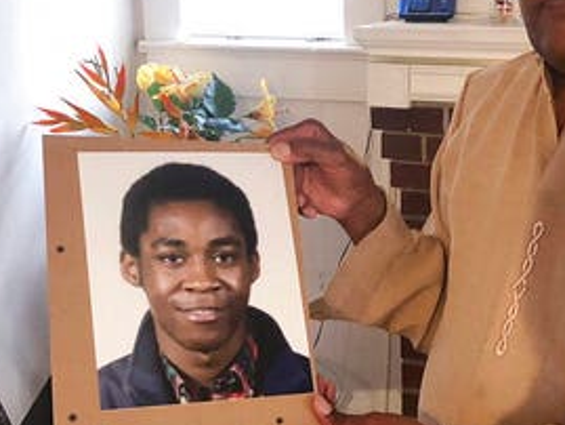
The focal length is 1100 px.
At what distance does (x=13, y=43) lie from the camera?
2264 millimetres

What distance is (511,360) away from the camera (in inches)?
41.4

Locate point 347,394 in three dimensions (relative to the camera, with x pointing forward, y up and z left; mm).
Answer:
(2634, -434, -155)

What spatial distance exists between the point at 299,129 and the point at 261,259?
16cm

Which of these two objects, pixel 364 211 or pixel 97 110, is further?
pixel 97 110

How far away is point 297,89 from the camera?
2.54 m

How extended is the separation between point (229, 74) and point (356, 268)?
1428 mm

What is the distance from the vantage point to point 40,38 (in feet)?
7.72

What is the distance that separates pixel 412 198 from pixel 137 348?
1368 millimetres

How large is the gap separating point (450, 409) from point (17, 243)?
1405 mm

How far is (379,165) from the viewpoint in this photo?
2.46 meters

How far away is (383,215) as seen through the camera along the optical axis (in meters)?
1.24

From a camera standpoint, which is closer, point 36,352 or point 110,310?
point 110,310

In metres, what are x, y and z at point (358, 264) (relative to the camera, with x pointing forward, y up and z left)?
(1.24, -0.06, -0.08)

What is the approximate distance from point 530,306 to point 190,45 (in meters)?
1.71

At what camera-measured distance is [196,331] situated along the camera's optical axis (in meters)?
1.12

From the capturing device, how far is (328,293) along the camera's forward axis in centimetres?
127

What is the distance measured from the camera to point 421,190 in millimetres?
2384

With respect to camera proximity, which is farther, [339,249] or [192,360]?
[339,249]

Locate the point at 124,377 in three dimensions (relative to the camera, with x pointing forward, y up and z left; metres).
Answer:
(1.10, -0.16, 0.15)

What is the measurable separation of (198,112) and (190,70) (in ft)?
1.12
